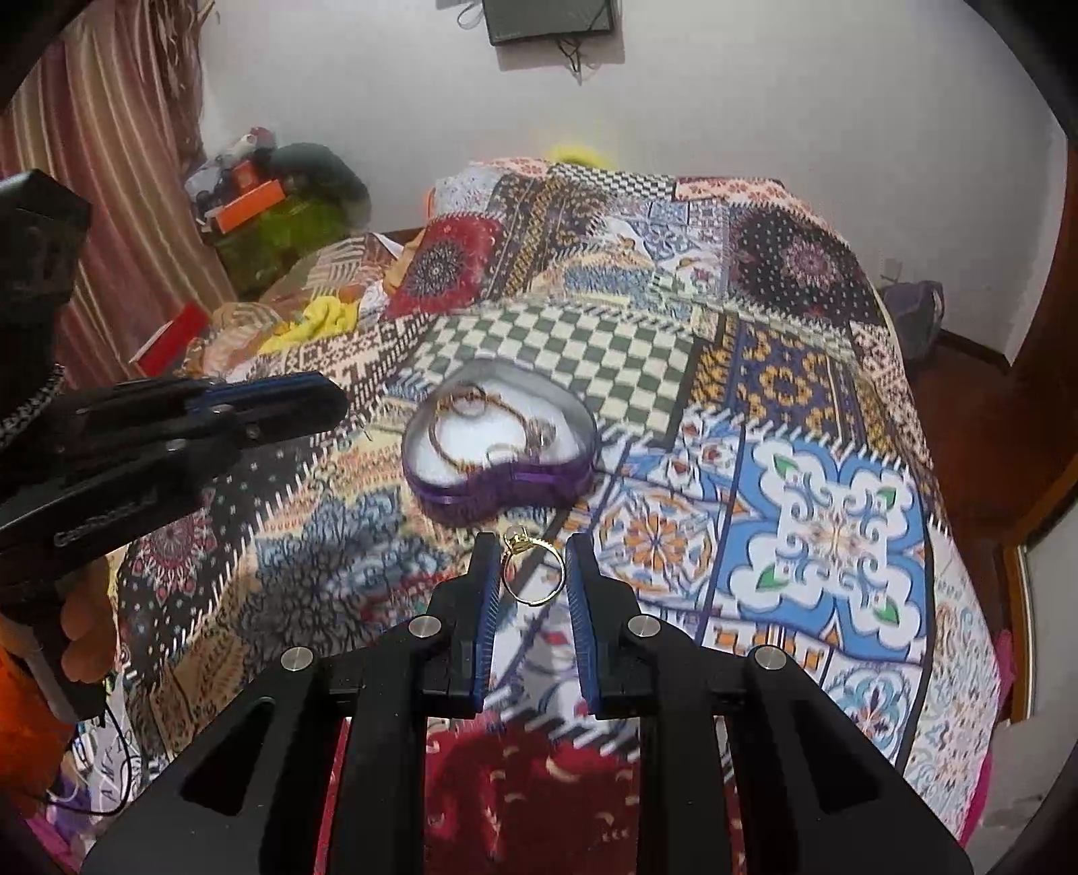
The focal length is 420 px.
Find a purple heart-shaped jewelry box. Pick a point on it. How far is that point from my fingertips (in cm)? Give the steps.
Where the fingertips would meet: pixel (528, 560), depth ≈ 12.9 cm
Purple heart-shaped jewelry box: pixel (484, 493), depth ≈ 20.1 cm
Forward = object depth − fingertip depth = 20.1 − 12.9 = 7.2 cm
Right of the fingertips ≈ -2.1 cm
Down from the fingertips ≈ -1.3 cm
Straight-line distance = √(forward² + right² + down²) = √(7.2² + (-2.1)² + (-1.3)²) = 7.6 cm
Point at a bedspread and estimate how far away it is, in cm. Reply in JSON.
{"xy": [761, 499], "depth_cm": 19.9}
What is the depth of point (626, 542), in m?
0.195
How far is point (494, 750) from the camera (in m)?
0.121
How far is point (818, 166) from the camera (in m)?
0.867
